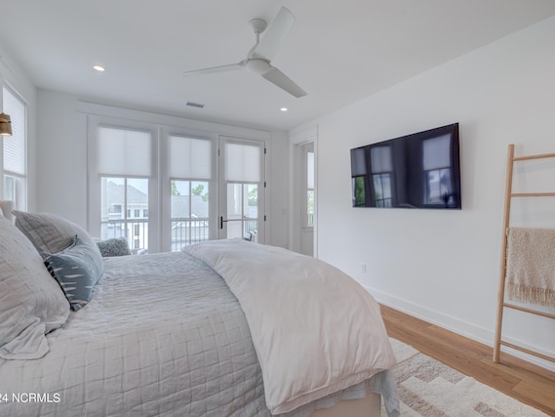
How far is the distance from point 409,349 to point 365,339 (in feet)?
4.60

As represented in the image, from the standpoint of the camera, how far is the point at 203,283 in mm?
1577

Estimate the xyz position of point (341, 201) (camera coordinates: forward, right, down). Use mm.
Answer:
(3994, 956, -101)

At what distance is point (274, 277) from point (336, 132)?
3222 millimetres

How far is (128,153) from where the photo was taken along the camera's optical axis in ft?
13.0

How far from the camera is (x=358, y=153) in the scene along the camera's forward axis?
3.59 meters

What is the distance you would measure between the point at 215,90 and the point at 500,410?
12.6 feet

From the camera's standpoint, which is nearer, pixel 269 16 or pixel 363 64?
pixel 269 16

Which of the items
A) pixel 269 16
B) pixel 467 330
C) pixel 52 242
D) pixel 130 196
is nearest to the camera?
pixel 52 242

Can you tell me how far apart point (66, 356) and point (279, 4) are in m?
2.26

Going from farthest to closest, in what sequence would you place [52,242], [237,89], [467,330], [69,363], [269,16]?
[237,89], [467,330], [269,16], [52,242], [69,363]

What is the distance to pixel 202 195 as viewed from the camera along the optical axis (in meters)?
4.51

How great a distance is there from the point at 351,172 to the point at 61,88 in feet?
12.6

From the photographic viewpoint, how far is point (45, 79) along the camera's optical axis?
3.19 m

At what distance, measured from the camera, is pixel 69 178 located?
3615 millimetres

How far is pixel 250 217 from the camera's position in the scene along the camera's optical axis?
16.3 feet

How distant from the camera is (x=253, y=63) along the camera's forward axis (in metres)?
2.01

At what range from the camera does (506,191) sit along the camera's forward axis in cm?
216

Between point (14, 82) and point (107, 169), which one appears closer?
point (14, 82)

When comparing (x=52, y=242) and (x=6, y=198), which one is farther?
(x=6, y=198)

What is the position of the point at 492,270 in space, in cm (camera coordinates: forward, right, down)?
(236, 190, 54)

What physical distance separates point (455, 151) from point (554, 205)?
0.83m

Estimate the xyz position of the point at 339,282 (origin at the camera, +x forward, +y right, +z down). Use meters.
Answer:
(1.46, 0.34, 0.40)
